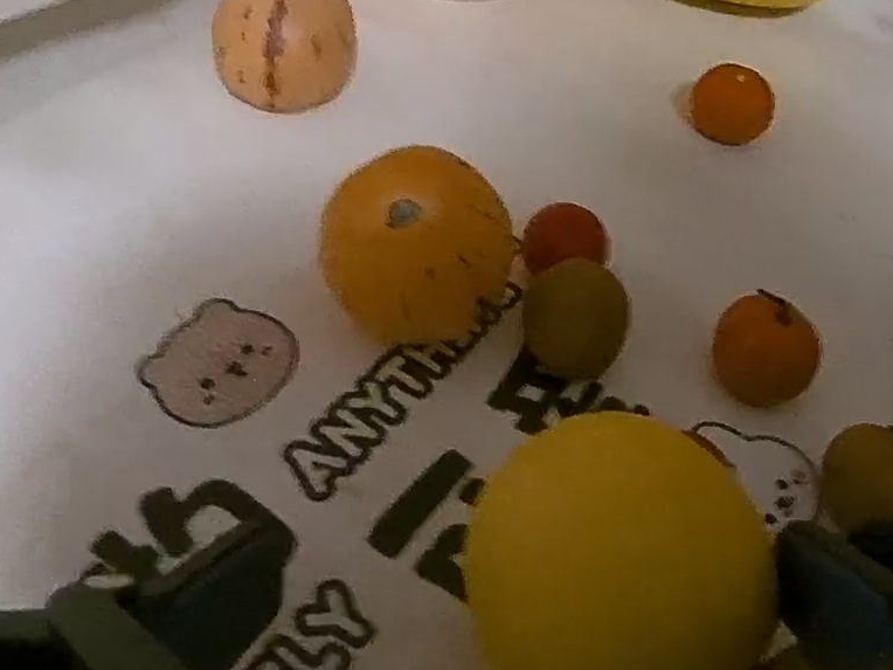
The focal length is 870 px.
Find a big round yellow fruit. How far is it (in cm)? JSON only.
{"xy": [614, 560], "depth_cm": 12.8}
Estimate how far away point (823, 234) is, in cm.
29.3
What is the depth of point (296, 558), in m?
0.167
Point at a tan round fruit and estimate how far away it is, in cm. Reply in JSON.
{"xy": [283, 27], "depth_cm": 24.6}
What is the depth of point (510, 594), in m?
0.133
